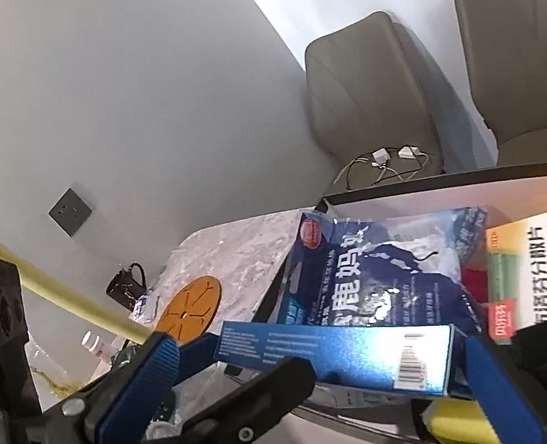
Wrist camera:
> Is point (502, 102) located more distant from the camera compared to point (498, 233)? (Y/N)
Y
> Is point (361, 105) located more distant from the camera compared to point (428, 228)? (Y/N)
Y
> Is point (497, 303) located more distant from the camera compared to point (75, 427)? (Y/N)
Y
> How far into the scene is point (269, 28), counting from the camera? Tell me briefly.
Around 46.3 in.
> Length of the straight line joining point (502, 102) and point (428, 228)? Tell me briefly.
Estimated: 31.9 in.
